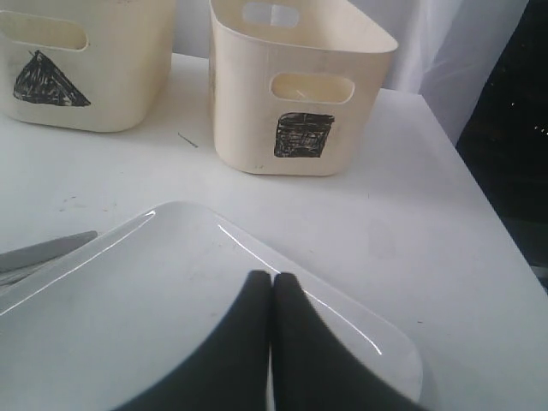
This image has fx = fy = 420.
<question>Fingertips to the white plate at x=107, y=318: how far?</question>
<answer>Around 19.1 centimeters</answer>
